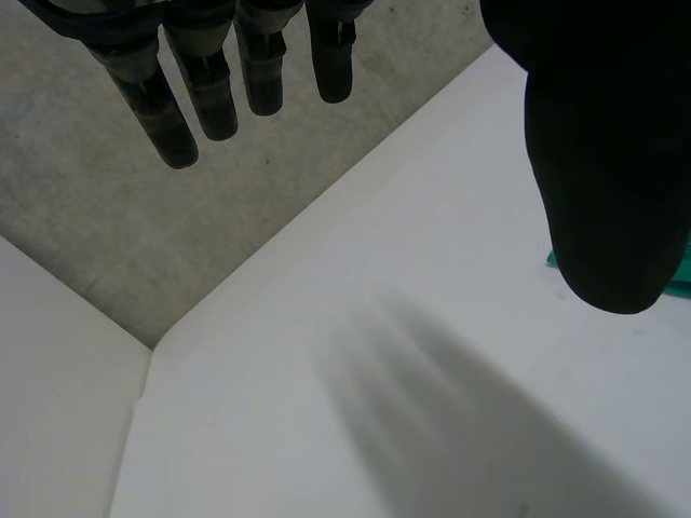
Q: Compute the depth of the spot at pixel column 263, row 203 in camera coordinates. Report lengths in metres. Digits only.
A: 0.705
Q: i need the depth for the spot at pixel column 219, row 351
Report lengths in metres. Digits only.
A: 0.505
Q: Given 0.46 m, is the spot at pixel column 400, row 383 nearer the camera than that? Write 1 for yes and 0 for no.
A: 1
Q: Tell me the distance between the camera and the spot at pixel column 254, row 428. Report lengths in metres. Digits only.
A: 0.346
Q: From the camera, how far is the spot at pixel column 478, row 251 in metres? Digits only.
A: 0.332
